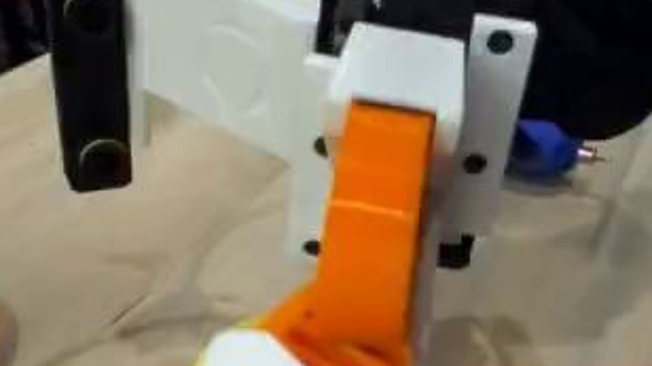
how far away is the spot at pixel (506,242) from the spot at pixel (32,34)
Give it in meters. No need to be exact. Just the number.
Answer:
2.85
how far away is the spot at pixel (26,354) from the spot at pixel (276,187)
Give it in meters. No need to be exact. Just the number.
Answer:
0.20
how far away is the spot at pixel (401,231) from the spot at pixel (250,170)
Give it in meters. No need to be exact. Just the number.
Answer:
0.43
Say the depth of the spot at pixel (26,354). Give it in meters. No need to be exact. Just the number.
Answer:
0.42
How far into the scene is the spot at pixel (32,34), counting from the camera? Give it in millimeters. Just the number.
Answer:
3011
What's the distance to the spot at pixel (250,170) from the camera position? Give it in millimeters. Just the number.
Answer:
572
